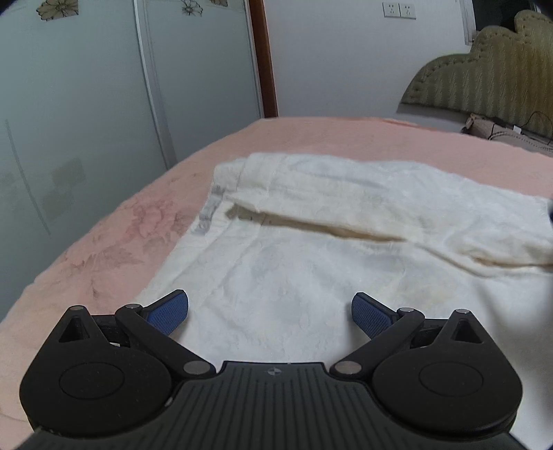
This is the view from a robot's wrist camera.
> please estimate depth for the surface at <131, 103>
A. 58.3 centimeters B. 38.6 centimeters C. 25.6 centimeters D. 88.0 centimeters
A
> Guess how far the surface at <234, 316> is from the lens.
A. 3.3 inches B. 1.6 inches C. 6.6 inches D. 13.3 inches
C
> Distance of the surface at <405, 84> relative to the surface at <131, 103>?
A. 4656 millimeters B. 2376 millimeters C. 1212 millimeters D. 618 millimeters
C
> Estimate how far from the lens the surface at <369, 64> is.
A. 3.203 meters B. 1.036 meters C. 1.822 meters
B
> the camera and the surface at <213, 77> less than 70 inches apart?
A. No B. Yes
B
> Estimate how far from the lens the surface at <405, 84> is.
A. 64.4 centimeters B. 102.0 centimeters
B
